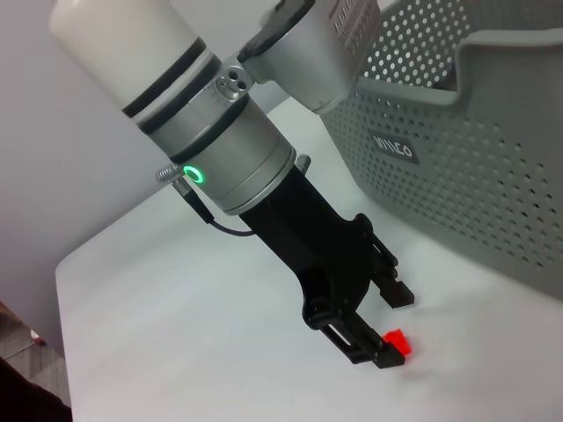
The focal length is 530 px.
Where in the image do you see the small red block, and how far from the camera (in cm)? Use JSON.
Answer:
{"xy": [396, 344], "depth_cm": 37.5}

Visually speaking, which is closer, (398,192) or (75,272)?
(398,192)

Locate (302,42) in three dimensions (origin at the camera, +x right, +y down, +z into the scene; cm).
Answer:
(0.8, -8.6, 26.8)

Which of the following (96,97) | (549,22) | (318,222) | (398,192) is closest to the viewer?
(318,222)

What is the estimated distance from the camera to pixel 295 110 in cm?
81.4

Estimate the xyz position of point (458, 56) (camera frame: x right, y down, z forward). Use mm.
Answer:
(81, -75, 255)

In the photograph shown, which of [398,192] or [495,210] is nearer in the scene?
[495,210]

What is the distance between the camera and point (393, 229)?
1.589 ft

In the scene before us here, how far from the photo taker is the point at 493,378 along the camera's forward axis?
330 millimetres

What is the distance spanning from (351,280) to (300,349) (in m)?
0.129

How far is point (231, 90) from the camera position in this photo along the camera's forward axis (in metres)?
0.277

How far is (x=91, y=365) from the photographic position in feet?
1.835

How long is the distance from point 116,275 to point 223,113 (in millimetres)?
467

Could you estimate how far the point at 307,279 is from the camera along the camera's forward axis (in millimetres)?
321

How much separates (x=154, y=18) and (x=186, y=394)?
31.6 cm

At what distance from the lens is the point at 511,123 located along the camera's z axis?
0.265 m

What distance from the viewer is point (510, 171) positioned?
29.5cm

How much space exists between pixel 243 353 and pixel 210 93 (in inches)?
10.25
